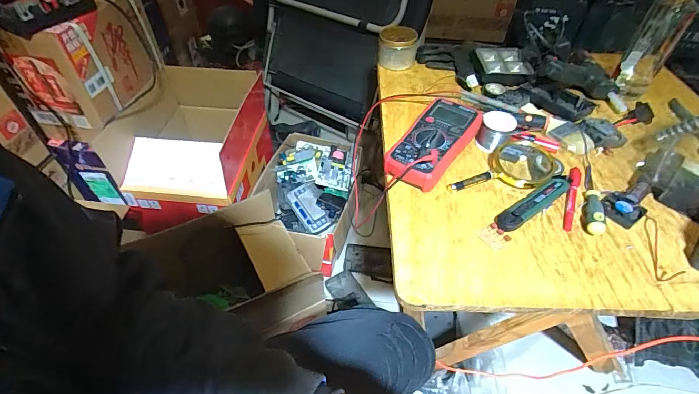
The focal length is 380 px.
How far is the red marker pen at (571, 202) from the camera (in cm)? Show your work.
Edges: (576, 167), (568, 231)
Real span across the view ≈ 10.0 cm
Span in pixels = √((576 - 568)² + (231 - 167)²) = 64 px
Distance from the camera = focal length × real span / span in pixels = 380 × 10.0 / 64 = 59.4 cm
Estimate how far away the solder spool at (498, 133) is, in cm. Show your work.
Edges: (503, 111), (489, 153)
Real span across the view ≈ 7.7 cm
Span in pixels = √((503 - 489)² + (153 - 111)²) = 44 px
Distance from the camera = focal length × real span / span in pixels = 380 × 7.7 / 44 = 66.5 cm
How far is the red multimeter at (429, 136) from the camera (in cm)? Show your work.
Edges: (463, 105), (401, 181)
Real span across the view ≈ 16.0 cm
Span in pixels = √((463 - 401)² + (181 - 105)²) = 98 px
Distance from the camera = focal length × real span / span in pixels = 380 × 16.0 / 98 = 62.0 cm
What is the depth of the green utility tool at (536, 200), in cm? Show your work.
Edges: (497, 228), (569, 179)
Real span across the view ≈ 12.7 cm
Span in pixels = √((569 - 497)² + (228 - 179)²) = 87 px
Distance from the camera = focal length × real span / span in pixels = 380 × 12.7 / 87 = 55.5 cm
